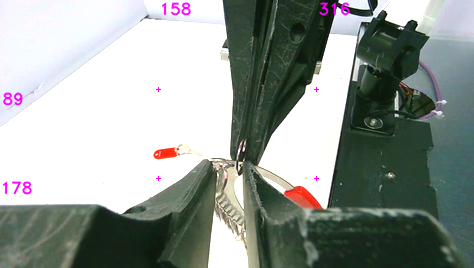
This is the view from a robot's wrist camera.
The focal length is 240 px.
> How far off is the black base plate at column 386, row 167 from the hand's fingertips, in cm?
33.0
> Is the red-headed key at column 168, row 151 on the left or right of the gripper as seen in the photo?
left
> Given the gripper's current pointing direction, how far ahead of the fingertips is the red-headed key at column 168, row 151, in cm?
17.4
